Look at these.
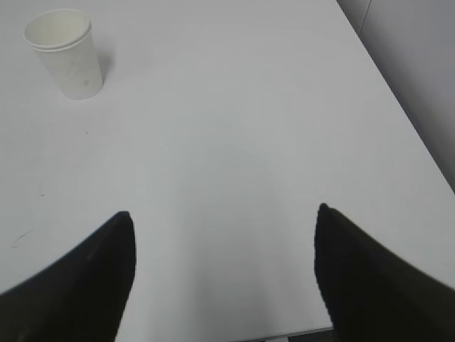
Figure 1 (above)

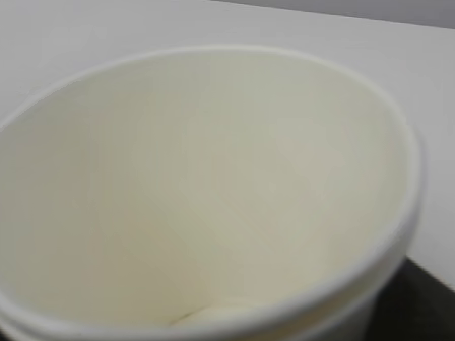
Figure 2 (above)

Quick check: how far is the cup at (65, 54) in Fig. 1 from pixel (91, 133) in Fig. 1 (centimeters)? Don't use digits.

nine centimetres

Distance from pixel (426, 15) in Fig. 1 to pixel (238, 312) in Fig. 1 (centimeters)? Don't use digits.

forty-three centimetres

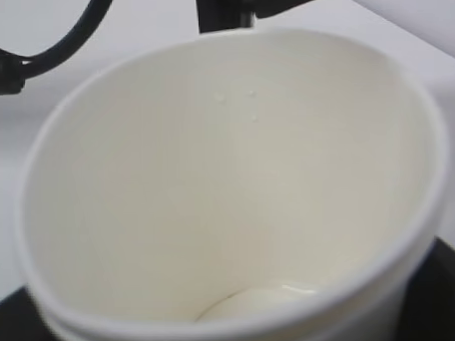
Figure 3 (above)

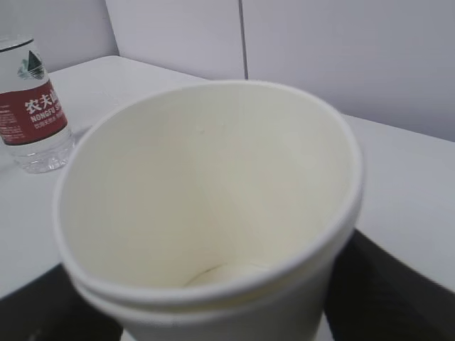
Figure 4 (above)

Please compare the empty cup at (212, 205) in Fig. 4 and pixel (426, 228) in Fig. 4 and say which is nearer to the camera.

the empty cup at (212, 205) in Fig. 4

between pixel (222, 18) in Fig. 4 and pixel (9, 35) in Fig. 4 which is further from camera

pixel (222, 18) in Fig. 4

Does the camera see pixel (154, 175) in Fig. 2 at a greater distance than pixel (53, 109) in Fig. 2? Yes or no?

yes

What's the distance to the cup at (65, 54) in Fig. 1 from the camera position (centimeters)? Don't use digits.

thirty-nine centimetres

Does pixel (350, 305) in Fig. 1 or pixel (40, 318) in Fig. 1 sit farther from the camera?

pixel (350, 305) in Fig. 1

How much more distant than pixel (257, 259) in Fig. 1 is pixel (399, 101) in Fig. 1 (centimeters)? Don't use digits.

twenty centimetres

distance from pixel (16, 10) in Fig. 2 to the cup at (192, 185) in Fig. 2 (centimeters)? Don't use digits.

thirty-seven centimetres

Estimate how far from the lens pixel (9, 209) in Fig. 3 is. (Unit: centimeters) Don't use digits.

twenty-nine centimetres

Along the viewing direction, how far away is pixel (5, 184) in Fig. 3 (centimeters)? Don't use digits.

thirty-one centimetres

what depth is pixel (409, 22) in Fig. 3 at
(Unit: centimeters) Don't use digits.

forty-seven centimetres

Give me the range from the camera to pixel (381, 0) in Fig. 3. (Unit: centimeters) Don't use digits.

fifty centimetres

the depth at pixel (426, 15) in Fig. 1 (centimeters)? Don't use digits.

forty-six centimetres

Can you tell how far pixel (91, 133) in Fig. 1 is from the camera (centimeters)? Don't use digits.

forty-two centimetres

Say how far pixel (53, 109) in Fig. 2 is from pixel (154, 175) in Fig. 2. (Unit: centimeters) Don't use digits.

three centimetres

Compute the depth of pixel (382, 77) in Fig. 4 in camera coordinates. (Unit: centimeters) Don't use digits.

thirty-eight centimetres

